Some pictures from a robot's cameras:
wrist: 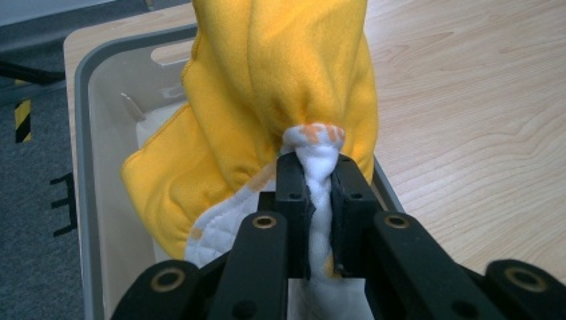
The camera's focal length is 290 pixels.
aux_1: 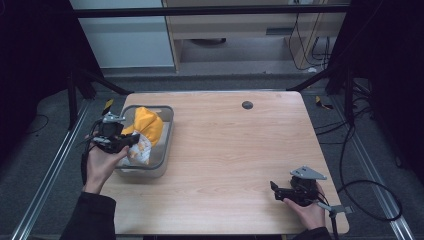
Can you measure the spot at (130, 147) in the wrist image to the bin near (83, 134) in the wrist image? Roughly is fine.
Approx. 0.07 m.
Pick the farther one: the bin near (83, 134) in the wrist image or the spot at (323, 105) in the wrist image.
The bin near (83, 134) in the wrist image.
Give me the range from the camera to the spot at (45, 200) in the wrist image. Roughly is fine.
Approx. 0.92 m.
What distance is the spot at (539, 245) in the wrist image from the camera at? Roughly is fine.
Approx. 0.26 m.
